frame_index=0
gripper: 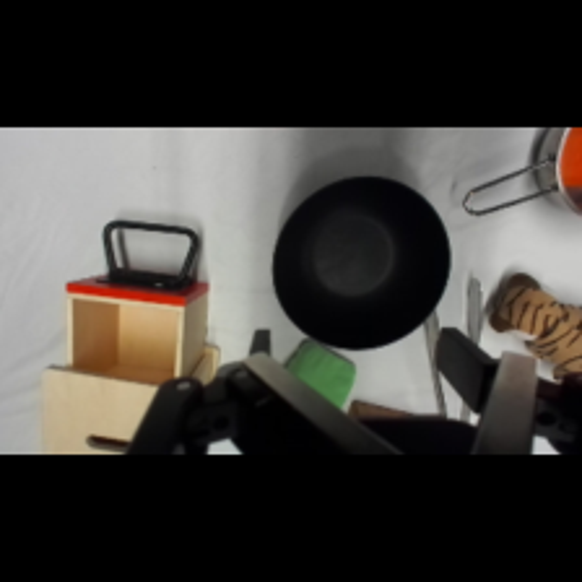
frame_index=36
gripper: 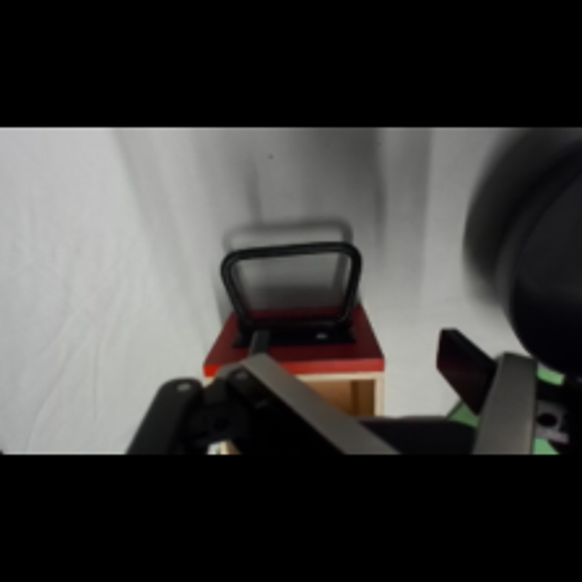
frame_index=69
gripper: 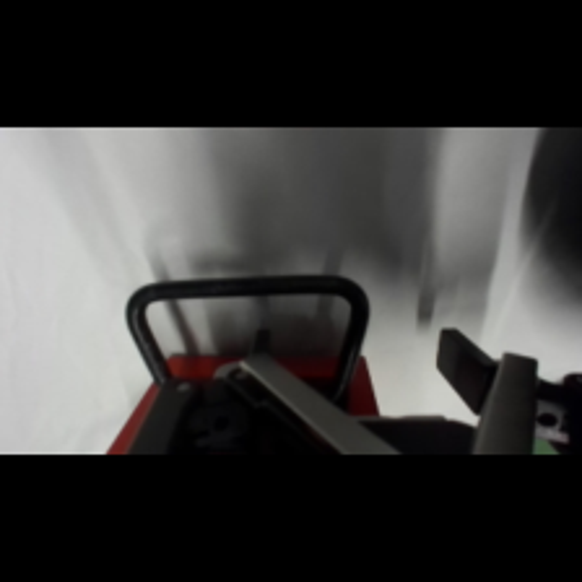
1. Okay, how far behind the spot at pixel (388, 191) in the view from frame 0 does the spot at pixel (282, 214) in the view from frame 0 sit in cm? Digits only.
5.3
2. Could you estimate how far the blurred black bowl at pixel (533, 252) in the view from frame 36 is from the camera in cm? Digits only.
25.0
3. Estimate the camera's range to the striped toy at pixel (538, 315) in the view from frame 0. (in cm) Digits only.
35.0
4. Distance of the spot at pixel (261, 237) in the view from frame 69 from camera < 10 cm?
Nope
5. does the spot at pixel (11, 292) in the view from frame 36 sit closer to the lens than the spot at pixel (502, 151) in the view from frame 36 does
Nope
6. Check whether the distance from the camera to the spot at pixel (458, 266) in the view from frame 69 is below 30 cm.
Yep
